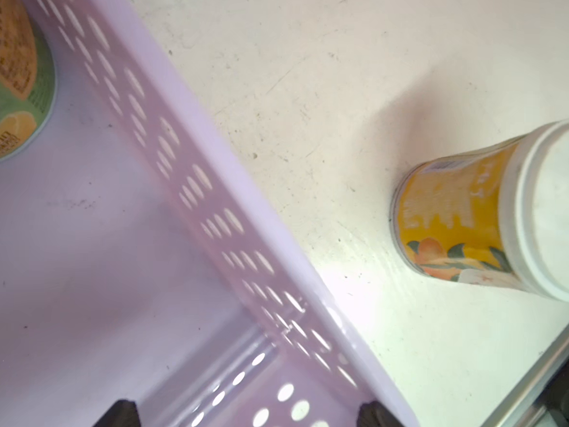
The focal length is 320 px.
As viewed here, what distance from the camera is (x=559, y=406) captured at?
0.708 ft

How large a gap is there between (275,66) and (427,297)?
14.7cm

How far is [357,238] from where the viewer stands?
183mm

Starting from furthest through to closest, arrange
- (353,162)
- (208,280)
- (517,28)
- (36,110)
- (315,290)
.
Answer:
1. (517,28)
2. (353,162)
3. (208,280)
4. (36,110)
5. (315,290)

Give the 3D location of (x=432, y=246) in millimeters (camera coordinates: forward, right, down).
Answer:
(165, 70, 16)

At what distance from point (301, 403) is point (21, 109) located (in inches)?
5.96

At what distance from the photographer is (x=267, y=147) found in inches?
6.62

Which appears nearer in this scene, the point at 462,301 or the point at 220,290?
the point at 220,290

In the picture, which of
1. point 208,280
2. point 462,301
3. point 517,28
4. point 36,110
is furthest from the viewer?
point 517,28

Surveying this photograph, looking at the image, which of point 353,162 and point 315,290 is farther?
point 353,162

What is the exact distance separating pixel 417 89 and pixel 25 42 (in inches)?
7.51

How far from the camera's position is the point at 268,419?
0.445 feet

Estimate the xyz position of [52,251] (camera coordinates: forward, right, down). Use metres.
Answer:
(0.130, -0.101, 0.015)

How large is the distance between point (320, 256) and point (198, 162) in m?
0.10

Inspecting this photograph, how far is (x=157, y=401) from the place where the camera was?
0.460 ft

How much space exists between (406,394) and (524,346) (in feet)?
0.29

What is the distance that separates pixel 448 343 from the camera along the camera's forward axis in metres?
0.20

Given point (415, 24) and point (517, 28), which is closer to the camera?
point (415, 24)

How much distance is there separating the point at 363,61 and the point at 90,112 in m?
0.14

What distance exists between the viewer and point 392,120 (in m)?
0.20

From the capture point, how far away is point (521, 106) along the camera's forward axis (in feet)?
0.75

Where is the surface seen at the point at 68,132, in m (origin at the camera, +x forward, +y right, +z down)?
(0.135, -0.095, -0.033)

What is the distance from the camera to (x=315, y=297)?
82 mm
